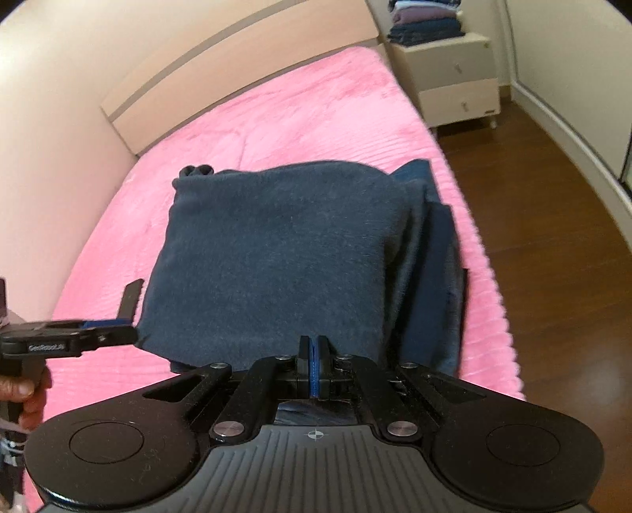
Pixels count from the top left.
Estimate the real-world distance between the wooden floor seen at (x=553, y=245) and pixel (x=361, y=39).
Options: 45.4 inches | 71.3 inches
45.4 inches
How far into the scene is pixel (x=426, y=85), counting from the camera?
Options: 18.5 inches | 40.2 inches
40.2 inches
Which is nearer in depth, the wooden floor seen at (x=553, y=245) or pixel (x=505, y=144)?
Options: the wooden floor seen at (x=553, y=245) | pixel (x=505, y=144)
the wooden floor seen at (x=553, y=245)
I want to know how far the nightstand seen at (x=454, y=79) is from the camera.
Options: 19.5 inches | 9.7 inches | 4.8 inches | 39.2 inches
39.2 inches
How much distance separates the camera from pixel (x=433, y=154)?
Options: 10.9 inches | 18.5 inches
18.5 inches
